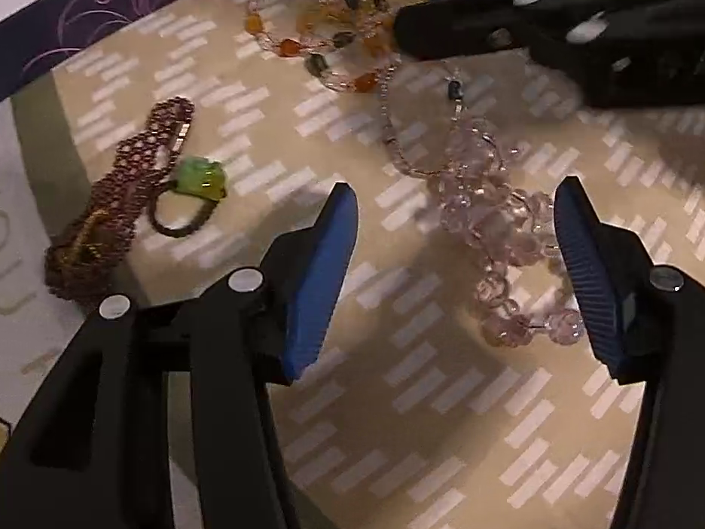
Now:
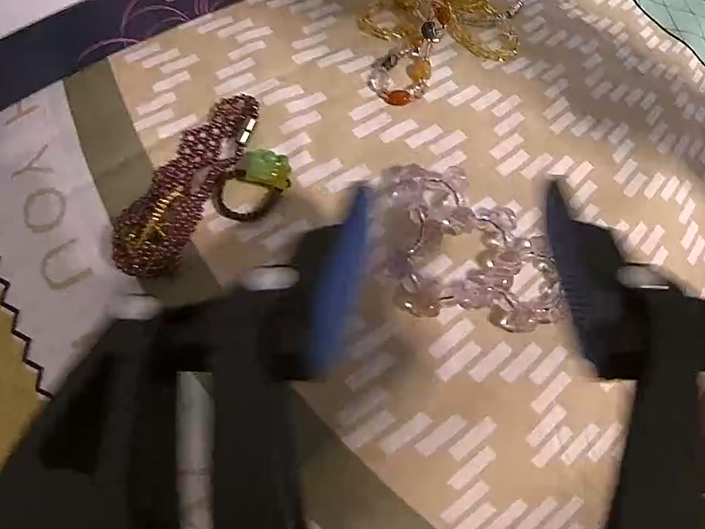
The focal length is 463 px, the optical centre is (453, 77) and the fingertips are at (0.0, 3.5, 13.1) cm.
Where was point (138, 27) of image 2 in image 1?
[78, 34]
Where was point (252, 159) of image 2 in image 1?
[184, 168]
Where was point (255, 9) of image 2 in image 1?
[200, 3]
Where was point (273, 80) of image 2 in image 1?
[214, 78]
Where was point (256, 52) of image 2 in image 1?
[197, 49]
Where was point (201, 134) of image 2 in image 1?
[137, 144]
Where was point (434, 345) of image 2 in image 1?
[389, 373]
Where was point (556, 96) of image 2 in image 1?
[536, 73]
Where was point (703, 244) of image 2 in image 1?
out of view
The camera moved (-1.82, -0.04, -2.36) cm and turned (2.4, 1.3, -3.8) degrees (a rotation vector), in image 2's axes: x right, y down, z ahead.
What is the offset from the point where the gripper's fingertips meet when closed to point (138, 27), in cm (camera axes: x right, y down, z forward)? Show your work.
Match in image 1: (78, 34)
Lens distortion: too large to triangulate
Depth: about 15.2 cm
Right of the camera: about -12.5 cm
Down from the camera: about -2.0 cm
From the fingertips = (right, down, depth) - fingertips = (-12.5, -2.0, 15.2) - (0.0, 3.5, 13.1) = (-12.5, -5.5, 2.1) cm
If I closed now, would that point be between the fingertips? no
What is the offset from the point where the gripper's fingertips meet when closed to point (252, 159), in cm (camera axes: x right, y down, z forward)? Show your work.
Match in image 1: (184, 168)
Lens distortion: too large to triangulate
Depth: about 13.7 cm
Right of the camera: about -6.5 cm
Down from the camera: about 2.6 cm
From the fingertips = (right, down, depth) - fingertips = (-6.5, 2.6, 13.7) - (0.0, 3.5, 13.1) = (-6.5, -0.9, 0.6) cm
If I closed now, would that point be between the fingertips? no
